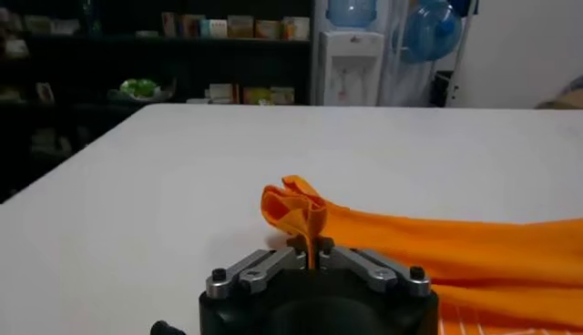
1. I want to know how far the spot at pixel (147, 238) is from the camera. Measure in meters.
0.277 meters.
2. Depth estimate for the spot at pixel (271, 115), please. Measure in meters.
0.597 meters.
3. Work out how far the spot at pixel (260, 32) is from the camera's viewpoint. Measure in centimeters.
172.5 centimeters.
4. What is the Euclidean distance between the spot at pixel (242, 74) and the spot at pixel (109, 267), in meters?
1.805 meters.
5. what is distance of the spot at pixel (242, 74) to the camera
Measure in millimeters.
1903 millimeters.
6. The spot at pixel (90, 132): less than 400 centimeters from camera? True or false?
True.
